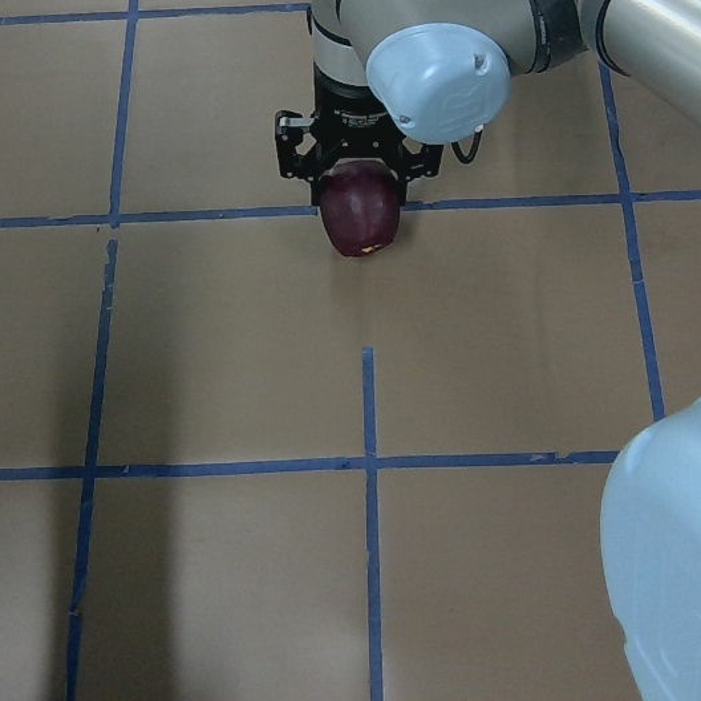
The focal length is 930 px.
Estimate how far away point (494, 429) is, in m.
0.794
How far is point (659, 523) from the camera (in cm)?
25.5
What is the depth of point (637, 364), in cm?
80.6
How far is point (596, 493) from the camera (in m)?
0.767
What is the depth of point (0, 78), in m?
0.973
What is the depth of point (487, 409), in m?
0.799
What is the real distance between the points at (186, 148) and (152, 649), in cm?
45.5
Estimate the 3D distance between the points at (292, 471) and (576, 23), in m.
0.443
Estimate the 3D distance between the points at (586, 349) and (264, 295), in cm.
29.3
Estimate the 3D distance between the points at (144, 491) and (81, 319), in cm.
17.3
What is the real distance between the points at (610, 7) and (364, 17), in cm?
14.5
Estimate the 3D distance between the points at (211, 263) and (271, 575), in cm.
28.2
